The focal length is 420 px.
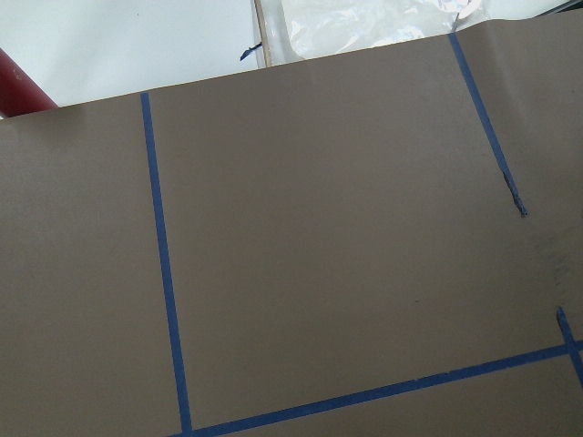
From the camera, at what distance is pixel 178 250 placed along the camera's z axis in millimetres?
472

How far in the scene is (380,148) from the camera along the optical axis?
1.655 feet

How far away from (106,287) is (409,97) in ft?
1.372

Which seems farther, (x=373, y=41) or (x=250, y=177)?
(x=373, y=41)

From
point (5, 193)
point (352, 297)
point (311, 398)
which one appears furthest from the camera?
point (5, 193)

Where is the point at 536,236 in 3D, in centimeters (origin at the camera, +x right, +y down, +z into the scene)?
(27.2, 1.7, 47.1)

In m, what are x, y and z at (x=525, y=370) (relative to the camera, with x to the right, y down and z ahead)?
(0.238, 0.152, 0.431)

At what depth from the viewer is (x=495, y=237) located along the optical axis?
18.56 inches

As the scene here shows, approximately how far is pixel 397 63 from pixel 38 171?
458mm

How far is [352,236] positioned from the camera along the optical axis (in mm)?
474

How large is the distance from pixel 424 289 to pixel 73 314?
1.240 feet

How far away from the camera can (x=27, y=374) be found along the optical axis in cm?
43.6

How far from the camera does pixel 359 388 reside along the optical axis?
1.405 feet

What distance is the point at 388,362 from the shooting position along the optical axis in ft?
1.427

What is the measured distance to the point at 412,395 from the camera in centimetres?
42.5

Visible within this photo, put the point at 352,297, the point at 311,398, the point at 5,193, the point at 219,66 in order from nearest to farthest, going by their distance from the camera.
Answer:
the point at 311,398, the point at 352,297, the point at 5,193, the point at 219,66

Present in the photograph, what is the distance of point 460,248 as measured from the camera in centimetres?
46.8

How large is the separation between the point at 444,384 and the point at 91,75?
634 millimetres

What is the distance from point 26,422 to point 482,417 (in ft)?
1.492

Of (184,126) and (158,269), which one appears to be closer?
(158,269)

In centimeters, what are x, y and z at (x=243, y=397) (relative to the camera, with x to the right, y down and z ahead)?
(-4.9, 17.8, 42.7)

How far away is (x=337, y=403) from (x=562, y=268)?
284 millimetres

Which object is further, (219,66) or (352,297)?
(219,66)
